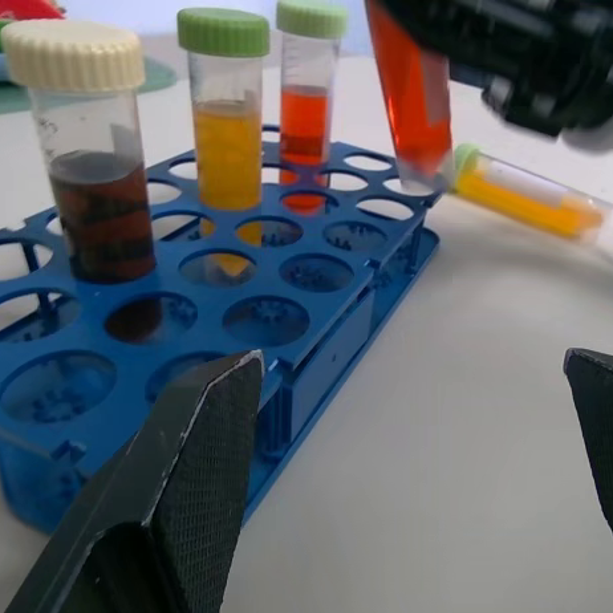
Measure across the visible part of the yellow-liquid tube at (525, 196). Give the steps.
Physical size: about 3.3 cm
Edges: (516, 219), (535, 174)
Apparent size = sqrt((535 - 516)^2 + (219 - 174)^2) = 49 px
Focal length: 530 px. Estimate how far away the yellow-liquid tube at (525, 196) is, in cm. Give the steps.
Distance from the camera = focal length * physical size / apparent size = 530 * 3.3 / 49 = 35.7 cm
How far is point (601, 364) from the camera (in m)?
0.089
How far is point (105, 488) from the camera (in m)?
0.061
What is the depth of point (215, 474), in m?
0.075
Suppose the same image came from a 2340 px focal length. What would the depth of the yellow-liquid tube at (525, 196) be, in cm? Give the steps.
Distance from the camera = focal length * physical size / apparent size = 2340 * 3.3 / 49 = 157.6 cm
